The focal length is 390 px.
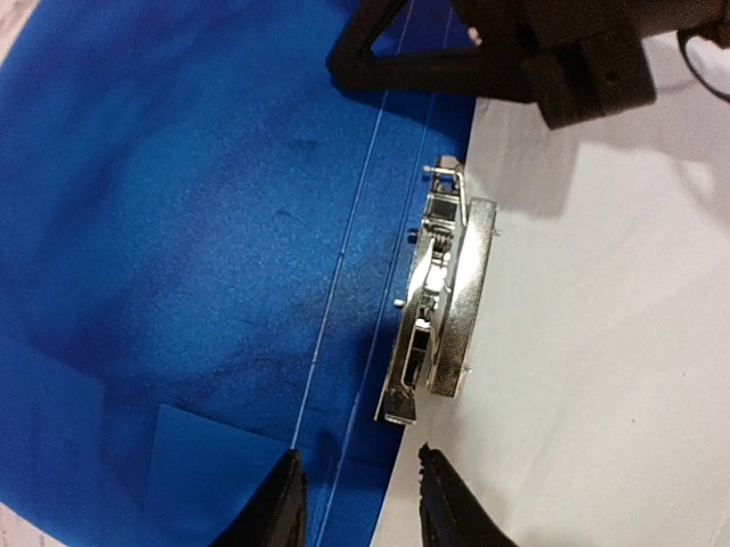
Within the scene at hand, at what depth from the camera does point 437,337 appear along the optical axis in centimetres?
12.7

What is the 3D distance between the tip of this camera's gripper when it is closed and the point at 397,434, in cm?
4.1

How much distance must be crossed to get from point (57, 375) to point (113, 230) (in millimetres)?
72

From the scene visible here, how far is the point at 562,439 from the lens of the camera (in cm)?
12.9

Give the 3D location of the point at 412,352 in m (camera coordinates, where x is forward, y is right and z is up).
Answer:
(0.124, 0.017, -0.028)

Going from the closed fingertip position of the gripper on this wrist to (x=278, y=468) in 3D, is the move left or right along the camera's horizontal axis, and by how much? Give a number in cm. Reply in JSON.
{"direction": "left", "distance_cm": 2.0}

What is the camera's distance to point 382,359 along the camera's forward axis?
134mm

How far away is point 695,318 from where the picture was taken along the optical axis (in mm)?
133

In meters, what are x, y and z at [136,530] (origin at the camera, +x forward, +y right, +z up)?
(0.125, -0.100, -0.117)

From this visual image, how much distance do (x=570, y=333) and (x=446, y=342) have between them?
5.2cm

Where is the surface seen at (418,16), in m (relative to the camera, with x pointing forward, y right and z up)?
(0.150, 0.026, 0.114)

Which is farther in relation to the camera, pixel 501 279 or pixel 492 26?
pixel 501 279

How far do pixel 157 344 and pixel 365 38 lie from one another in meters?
0.14

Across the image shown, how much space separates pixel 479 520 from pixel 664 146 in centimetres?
18.3

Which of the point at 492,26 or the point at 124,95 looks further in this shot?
the point at 124,95

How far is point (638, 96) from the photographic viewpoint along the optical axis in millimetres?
60

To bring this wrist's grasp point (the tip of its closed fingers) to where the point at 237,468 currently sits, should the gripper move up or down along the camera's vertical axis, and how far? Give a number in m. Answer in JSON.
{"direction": "down", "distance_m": 0.024}

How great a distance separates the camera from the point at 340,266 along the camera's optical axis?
0.14 meters

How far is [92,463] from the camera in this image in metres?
0.13

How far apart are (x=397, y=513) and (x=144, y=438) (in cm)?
10.5

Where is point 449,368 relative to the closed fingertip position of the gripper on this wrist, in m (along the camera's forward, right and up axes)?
(0.036, 0.030, 0.018)

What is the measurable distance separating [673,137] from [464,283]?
5.48 inches

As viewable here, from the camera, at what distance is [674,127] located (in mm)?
144

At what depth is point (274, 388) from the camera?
133 mm

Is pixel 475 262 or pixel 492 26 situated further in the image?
pixel 475 262
